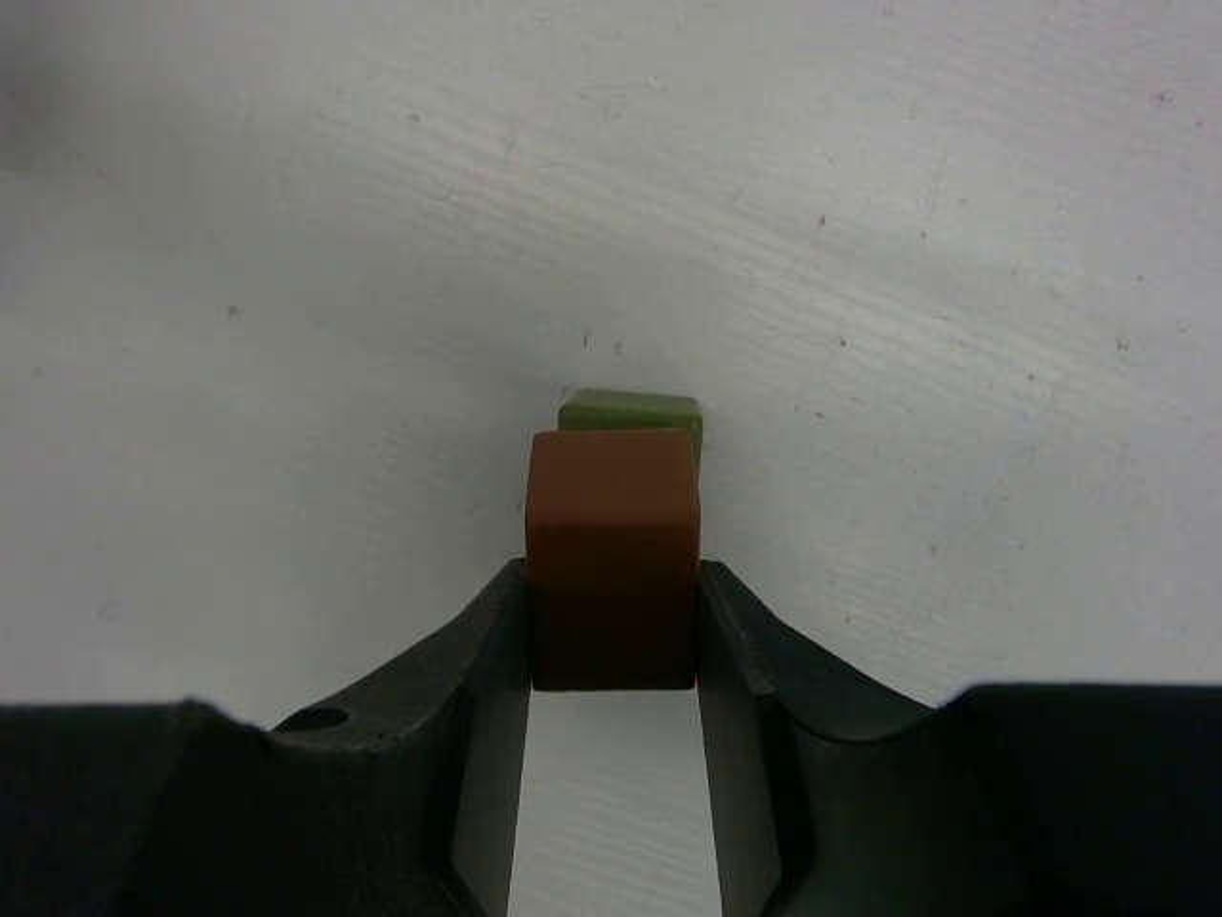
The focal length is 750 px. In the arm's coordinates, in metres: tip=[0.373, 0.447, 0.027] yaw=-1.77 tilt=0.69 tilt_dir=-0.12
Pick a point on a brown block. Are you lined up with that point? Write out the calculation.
Brown block: pixel (613, 497)
Where the gripper would land if lowered straight down: (619, 560)
Gap right in the picture ≈ 0.001 m
Gap up in the picture ≈ 0.017 m
Picture right, in the arm's axes = (cos(yaw), sin(yaw)) = (cos(-1.77), sin(-1.77)) = (-0.198, -0.980)
Picture up, in the arm's axes = (-sin(yaw), cos(yaw)) = (0.980, -0.198)
Move = gap right × picture right + gap up × picture up = 0.001 × (-0.198, -0.980) + 0.017 × (0.980, -0.198) = (0.016, -0.004) m
Target = tip + move = (0.373, 0.447) + (0.016, -0.004) = (0.389, 0.443) m
Distance to move = √(0.016² + (-0.004)²) = 0.016 m
Lined up (within 0.02 m)? 0.016 < 0.02, so yes
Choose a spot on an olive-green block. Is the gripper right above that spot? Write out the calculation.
Olive-green block: pixel (592, 409)
Where the gripper would land if lowered straight down: (619, 560)
Gap right in the picture ≈ -0.006 m
Gap up in the picture ≈ 0.029 m
Picture right, in the arm's axes = (cos(yaw), sin(yaw)) = (cos(-1.77), sin(-1.77)) = (-0.198, -0.980)
Picture up, in the arm's axes = (-sin(yaw), cos(yaw)) = (0.980, -0.198)
Move = gap right × picture right + gap up × picture up = -0.006 × (-0.198, -0.980) + 0.029 × (0.980, -0.198) = (0.030, 0.000) m
Target = tip + move = (0.373, 0.447) + (0.030, 0.000) = (0.403, 0.447) m
Distance to move = √(0.030² + 0.000²) = 0.030 m
Lined up (within 0.02 m)? 0.030 ≥ 0.02, so no
